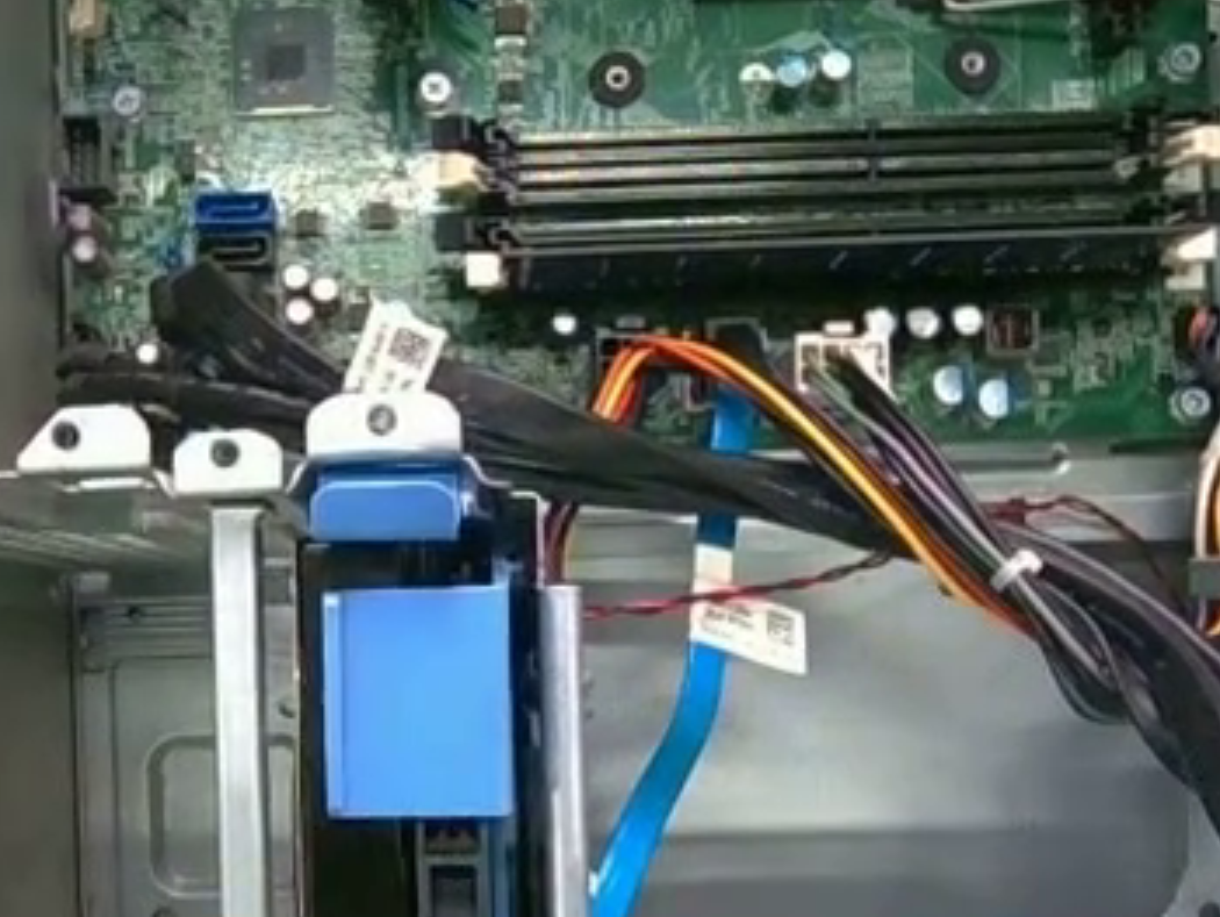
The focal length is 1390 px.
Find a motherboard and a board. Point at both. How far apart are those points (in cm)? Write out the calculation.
Motherboard: pixel (559, 74), depth ~ 29.6 cm
Board: pixel (165, 67), depth ~ 29.8 cm
Difference in the image plane ~ 8.5 cm
Depth difference = 29.8 - 29.6 = 0.2 cm
Distance = sqrt(difference in the image plane**2 + depth difference**2) = sqrt(8.5**2 + 0.2**2) = 8.5 cm
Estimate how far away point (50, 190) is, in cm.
28.5
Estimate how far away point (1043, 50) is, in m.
0.291
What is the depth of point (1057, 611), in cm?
23.3
